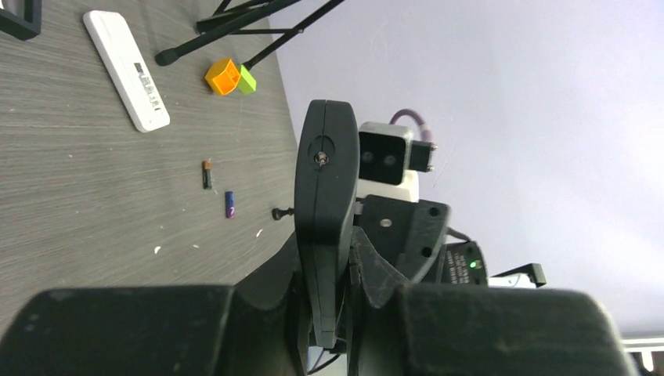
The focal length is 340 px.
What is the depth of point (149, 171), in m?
0.398
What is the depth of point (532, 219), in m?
0.787
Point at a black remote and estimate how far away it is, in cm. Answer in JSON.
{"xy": [325, 180], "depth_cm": 8.1}
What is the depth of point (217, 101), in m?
0.560
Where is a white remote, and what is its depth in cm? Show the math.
Position in the image: (125, 69)
Edge pixels: (110, 76), (143, 60)
Apparent span = √((143 - 110)² + (76 - 60)²) = 37 px
Actual span ≈ 4.3 cm
Depth = focal length × actual span / apparent span = 340 × 4.3 / 37 = 39.5 cm
